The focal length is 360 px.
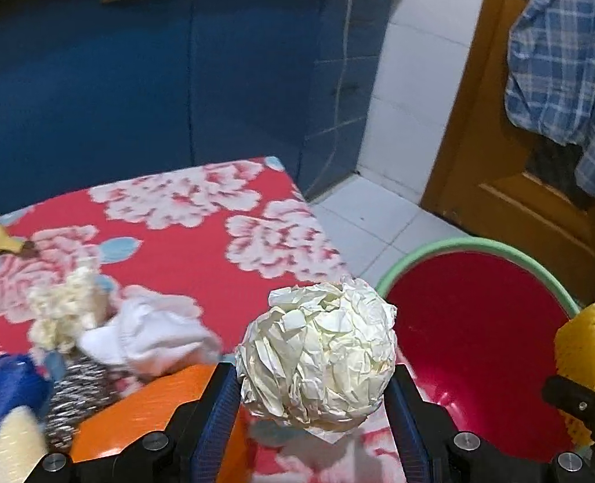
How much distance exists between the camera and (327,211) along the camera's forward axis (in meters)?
1.260

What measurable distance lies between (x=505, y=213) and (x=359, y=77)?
67.7 cm

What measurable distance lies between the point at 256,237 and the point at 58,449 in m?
0.220

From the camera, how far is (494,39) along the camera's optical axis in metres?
0.831

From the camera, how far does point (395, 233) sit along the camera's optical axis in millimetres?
1206

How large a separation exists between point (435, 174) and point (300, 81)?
616 millimetres

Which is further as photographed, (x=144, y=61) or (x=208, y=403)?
(x=144, y=61)

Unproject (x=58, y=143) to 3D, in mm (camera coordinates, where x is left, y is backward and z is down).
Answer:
(382, -469, -167)

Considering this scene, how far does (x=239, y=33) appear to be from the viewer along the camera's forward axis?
64.1 cm

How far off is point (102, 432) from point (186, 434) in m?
0.078

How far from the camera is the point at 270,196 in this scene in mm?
348

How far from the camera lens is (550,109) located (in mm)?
797

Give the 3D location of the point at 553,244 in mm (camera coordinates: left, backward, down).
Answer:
(-885, -1015, -14)

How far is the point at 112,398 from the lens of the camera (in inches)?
6.29

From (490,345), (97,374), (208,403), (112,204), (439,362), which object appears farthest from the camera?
(439,362)

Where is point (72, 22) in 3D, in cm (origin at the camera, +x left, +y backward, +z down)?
(33.1, -37.6, -33.2)

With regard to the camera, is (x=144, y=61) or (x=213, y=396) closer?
(x=213, y=396)

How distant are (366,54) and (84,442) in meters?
1.200

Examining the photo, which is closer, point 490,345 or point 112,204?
point 112,204

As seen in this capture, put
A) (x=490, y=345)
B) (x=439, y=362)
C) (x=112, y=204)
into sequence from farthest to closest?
1. (x=439, y=362)
2. (x=490, y=345)
3. (x=112, y=204)

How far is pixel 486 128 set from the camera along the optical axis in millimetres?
1001

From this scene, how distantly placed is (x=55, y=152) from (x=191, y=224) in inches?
14.40

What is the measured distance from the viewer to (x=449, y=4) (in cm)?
88.3
